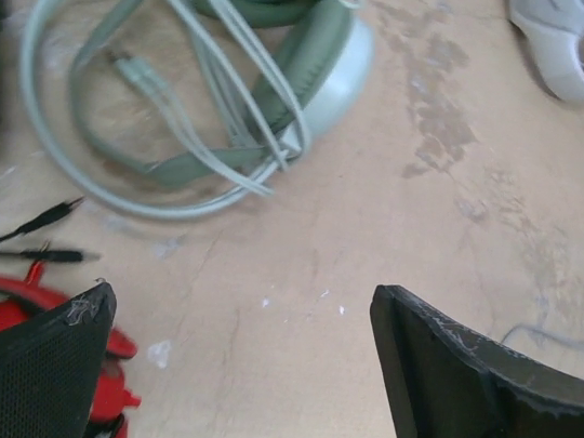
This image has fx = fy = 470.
Q: Which is farther from the spot the photo was taken from, the surface at (141, 98) or the surface at (107, 413)?
A: the surface at (141, 98)
Q: Is the surface at (70, 267) less than 50 centimeters out from the lens? Return a boolean.
A: true
Q: Would you say the surface at (436, 370) or the surface at (157, 376) is farther from the camera?
A: the surface at (157, 376)
Q: what is the distance from camera to the surface at (488, 60) minus the distance to the surface at (83, 393)
A: 41.0 centimeters
